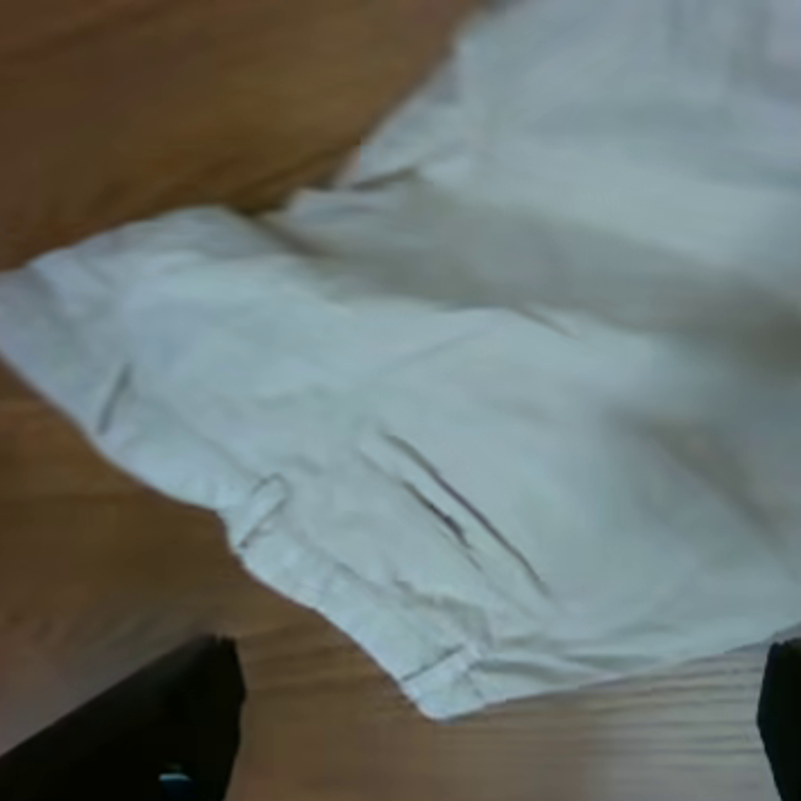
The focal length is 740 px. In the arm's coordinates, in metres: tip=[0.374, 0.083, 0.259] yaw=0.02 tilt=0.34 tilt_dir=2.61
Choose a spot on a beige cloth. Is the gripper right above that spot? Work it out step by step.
Beige cloth: at (749, 284)
Going straight down, the gripper lands at: (669, 344)
Error right in the image ≈ 0.034 m
Error up in the image ≈ 0.028 m
Image right, in the arm's axes = (cos(yaw), sin(yaw)) = (cos(0.02), sin(0.02)) = (1.000, 0.020)
Image up, in the arm's axes = (-sin(yaw), cos(yaw)) = (-0.020, 1.000)
Move = error right × image right + error up × image up = 0.034 × (1.000, 0.020) + 0.028 × (-0.020, 1.000) = (0.033, 0.029) m
New position = tip + move = (0.374, 0.083) + (0.033, 0.029) = (0.407, 0.112) m
Length of the move = √(0.033² + 0.029²) = 0.044 m
Lined up (within 0.02 m)? 0.044 ≥ 0.02, so no
